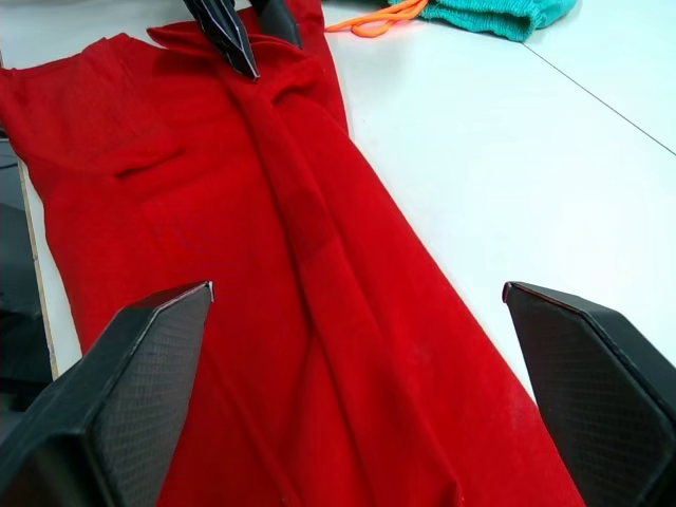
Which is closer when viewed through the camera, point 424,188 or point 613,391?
point 613,391

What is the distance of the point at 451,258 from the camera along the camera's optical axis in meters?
0.220

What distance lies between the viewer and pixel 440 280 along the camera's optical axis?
20.2 centimetres

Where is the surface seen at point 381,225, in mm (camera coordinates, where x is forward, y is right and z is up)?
(220, 23, 14)

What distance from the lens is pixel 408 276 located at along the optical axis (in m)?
0.203

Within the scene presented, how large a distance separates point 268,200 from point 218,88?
109 mm

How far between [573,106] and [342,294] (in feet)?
0.820

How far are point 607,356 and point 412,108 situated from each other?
0.263 m

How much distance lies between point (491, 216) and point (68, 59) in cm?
31.8

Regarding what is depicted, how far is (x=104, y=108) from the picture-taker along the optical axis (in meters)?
0.266

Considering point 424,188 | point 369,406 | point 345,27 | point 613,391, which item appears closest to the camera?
point 613,391

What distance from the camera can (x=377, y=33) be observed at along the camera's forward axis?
0.358 metres

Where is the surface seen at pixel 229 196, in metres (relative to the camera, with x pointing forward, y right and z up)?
(0.229, -0.060, 0.030)

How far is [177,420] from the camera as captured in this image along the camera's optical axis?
79mm

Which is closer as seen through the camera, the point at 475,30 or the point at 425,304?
the point at 425,304

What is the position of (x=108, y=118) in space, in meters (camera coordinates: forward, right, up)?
(0.260, -0.145, 0.084)

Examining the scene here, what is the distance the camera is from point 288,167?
0.765ft

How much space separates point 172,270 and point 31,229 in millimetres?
89

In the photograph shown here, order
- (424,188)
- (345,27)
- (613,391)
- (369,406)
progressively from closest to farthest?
(613,391) < (369,406) < (424,188) < (345,27)

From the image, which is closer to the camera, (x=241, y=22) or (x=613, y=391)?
(x=613, y=391)

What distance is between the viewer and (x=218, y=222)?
220mm

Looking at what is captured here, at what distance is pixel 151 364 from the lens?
0.226 feet

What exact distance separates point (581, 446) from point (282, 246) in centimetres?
16.2
